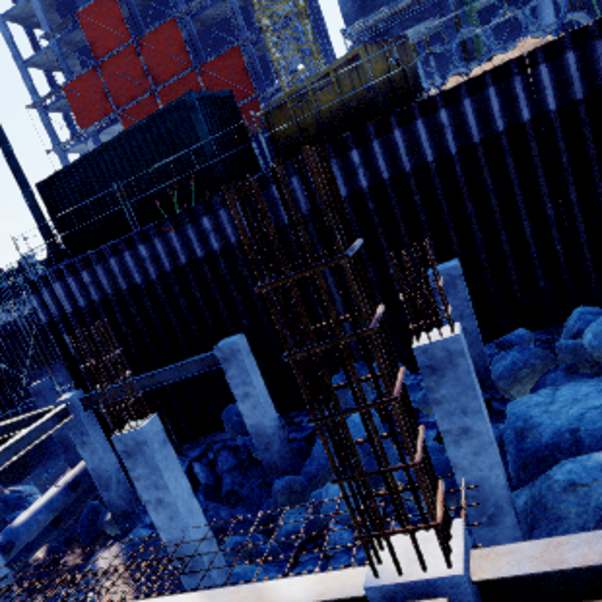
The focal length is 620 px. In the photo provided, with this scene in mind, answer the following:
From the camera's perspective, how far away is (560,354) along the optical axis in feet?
41.5

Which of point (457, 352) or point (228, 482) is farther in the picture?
point (228, 482)

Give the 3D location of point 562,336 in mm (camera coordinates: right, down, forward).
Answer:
(5217, 868, 13325)

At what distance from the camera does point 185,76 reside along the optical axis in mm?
54185

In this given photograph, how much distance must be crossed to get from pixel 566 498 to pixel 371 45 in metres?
11.3

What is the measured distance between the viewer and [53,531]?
54.4 feet

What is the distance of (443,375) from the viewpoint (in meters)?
8.37

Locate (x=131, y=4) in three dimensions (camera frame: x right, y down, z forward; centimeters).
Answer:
(-1443, -2373, 5584)

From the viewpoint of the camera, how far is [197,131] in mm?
17073

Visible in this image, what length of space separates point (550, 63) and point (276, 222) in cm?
651

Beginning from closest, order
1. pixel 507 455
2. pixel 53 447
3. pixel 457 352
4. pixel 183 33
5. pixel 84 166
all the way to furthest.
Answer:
1. pixel 457 352
2. pixel 507 455
3. pixel 84 166
4. pixel 53 447
5. pixel 183 33

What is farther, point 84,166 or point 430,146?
point 84,166

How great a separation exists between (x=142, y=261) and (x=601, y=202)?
10993mm

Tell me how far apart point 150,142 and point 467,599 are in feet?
52.9

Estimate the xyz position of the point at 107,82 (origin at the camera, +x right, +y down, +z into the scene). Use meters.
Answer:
(-16.64, -17.86, 55.60)

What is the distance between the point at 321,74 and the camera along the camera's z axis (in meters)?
16.6

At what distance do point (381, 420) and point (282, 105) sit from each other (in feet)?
28.8

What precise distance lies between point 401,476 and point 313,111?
8.85 metres

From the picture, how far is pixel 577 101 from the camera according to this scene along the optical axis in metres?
14.3

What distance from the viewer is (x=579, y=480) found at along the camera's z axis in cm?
854

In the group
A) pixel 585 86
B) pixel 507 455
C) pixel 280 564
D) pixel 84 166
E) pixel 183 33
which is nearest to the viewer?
pixel 507 455

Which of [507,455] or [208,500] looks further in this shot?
[208,500]

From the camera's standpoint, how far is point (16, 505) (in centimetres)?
2018
